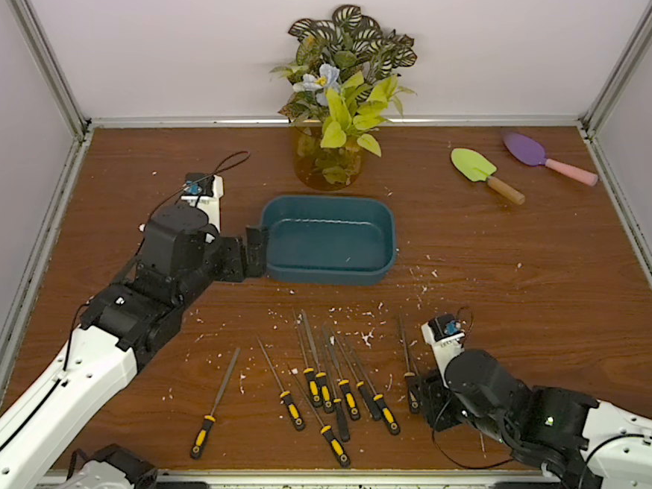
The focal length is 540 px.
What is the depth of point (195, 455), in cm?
79.5
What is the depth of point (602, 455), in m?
0.55
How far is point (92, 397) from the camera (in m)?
0.50
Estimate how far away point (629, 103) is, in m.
1.17
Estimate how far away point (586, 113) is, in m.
1.26
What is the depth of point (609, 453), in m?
0.55
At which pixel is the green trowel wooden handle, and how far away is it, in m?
(474, 166), 1.158 m
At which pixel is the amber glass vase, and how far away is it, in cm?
(319, 168), 113.0 cm
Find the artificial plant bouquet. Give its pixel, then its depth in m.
(345, 67), 1.054 m
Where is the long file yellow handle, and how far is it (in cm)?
(197, 450), 79.5 cm
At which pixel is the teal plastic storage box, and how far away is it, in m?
(331, 241), 1.055 m
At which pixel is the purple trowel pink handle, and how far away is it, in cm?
(528, 150), 118.8 cm
